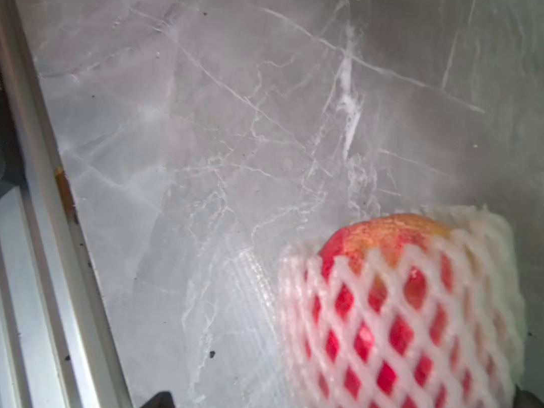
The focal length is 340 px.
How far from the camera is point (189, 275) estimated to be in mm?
180

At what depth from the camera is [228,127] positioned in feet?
0.630

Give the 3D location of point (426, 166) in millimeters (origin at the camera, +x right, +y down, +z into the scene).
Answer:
(67, -15, 138)

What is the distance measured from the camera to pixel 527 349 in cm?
10.4

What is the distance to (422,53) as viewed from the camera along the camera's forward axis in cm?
15.1

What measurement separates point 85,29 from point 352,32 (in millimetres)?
194

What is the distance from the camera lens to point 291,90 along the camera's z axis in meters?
0.180

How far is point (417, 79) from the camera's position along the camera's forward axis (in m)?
0.149

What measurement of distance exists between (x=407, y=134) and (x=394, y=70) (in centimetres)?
3.2

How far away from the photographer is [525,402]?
0.074 m

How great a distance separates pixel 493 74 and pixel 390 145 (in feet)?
0.174

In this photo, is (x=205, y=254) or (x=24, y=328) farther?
(x=24, y=328)

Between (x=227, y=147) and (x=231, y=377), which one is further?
(x=227, y=147)

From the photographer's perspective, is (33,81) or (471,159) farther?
(33,81)

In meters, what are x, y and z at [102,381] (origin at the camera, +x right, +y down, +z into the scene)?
(-0.083, 0.085, 0.193)

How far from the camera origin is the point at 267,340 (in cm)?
15.2

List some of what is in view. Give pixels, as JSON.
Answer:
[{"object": "white foam net", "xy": [408, 351]}]

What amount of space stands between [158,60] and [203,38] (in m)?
0.032
